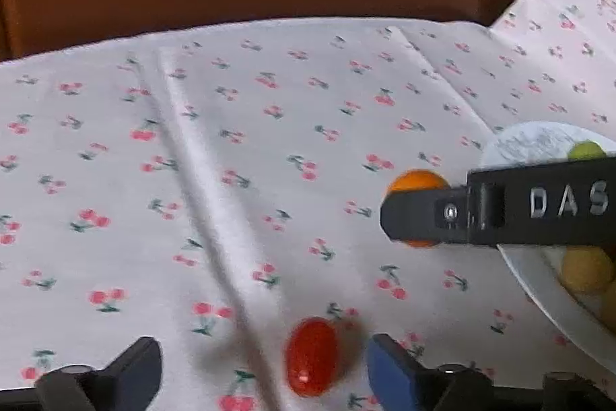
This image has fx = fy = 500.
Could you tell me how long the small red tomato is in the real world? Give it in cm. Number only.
3.0
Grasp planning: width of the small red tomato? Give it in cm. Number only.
2.0
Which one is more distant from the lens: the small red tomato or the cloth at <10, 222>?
cloth
